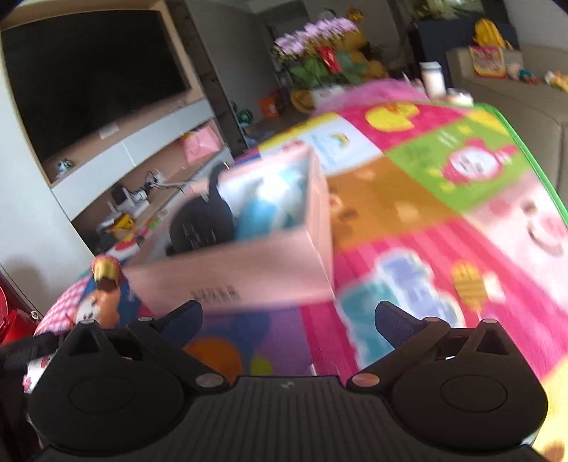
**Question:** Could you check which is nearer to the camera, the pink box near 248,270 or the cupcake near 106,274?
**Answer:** the pink box

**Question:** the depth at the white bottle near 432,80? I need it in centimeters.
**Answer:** 61.6 cm

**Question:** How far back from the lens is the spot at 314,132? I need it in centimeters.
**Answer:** 52.9 cm

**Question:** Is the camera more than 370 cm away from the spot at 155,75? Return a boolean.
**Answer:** false

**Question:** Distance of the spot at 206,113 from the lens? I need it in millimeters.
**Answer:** 2140 mm

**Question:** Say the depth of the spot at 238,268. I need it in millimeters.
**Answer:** 200 mm

